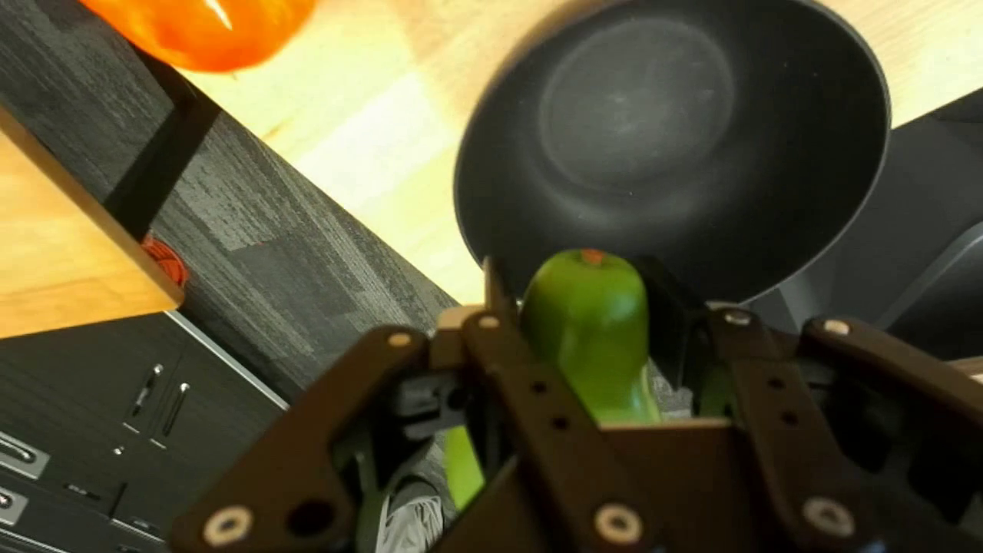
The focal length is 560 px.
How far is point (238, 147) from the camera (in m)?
1.31
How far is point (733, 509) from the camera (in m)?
0.08
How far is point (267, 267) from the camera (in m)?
1.60
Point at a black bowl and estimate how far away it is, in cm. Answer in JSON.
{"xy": [677, 133], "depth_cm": 28.3}
